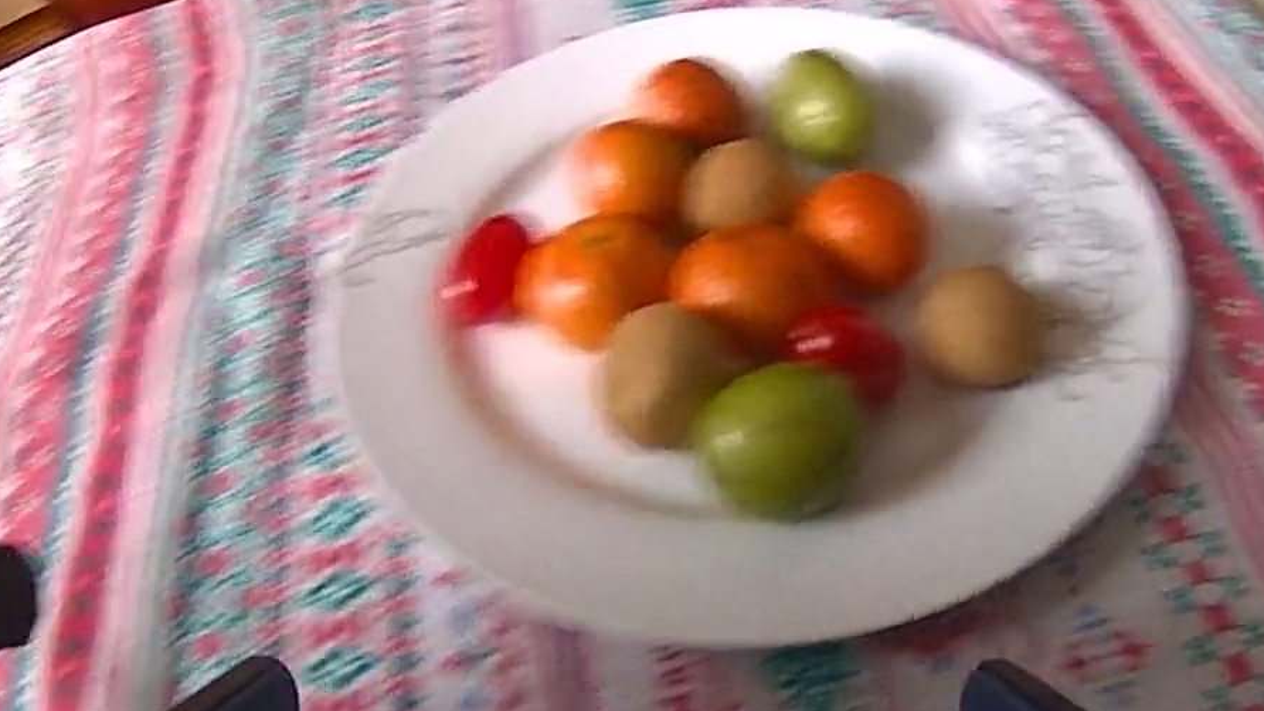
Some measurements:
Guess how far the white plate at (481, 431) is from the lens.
Depth: 9.1 inches.
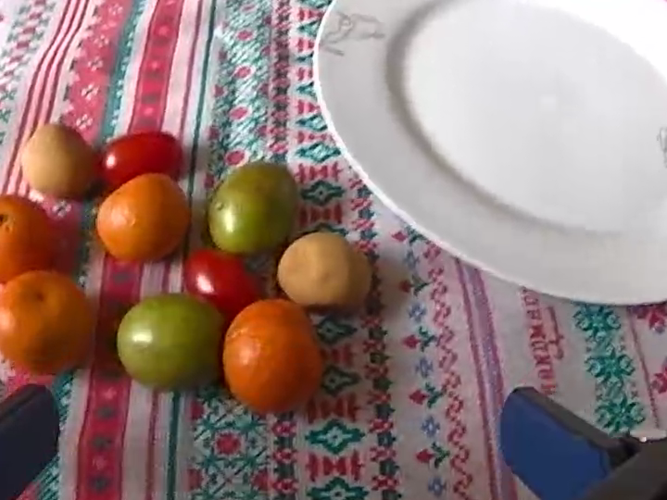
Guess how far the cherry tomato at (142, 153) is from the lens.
Depth: 9.6 inches.
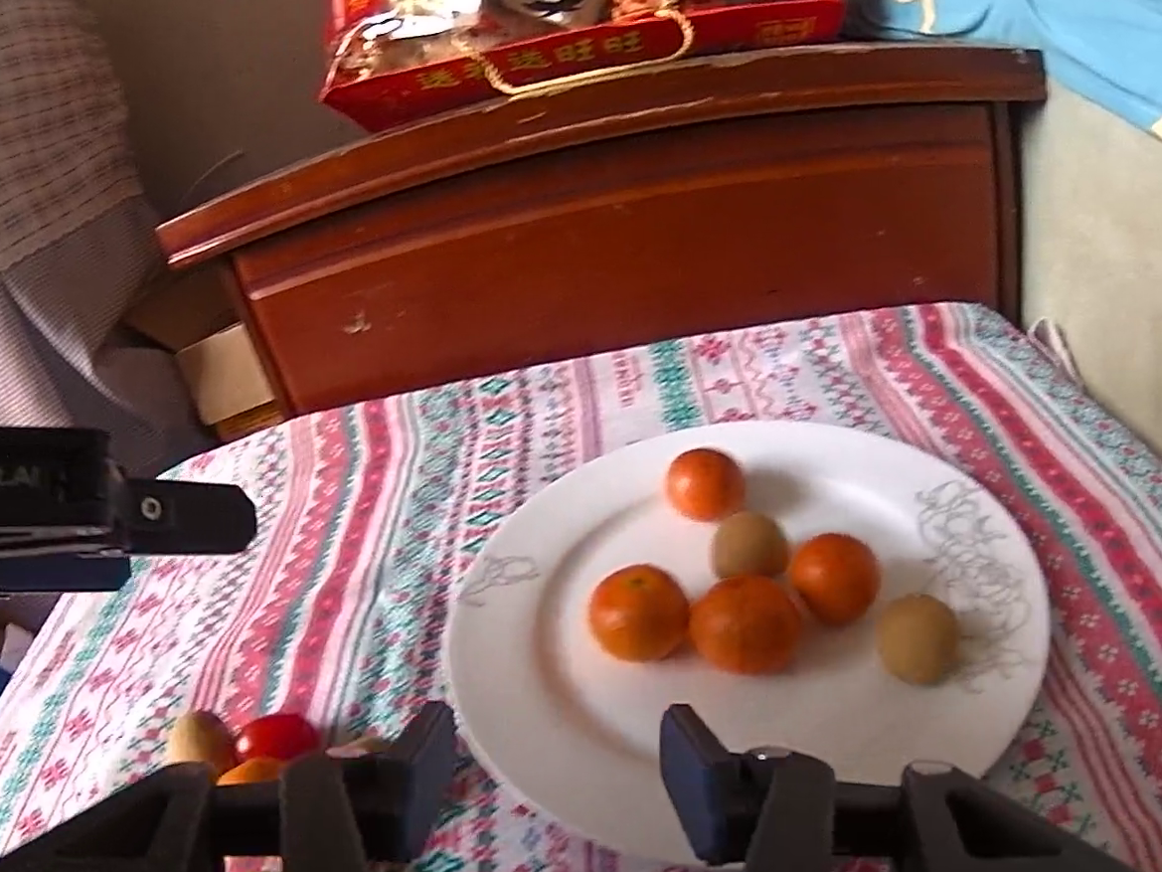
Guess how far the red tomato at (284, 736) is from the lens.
Depth: 9.4 inches.
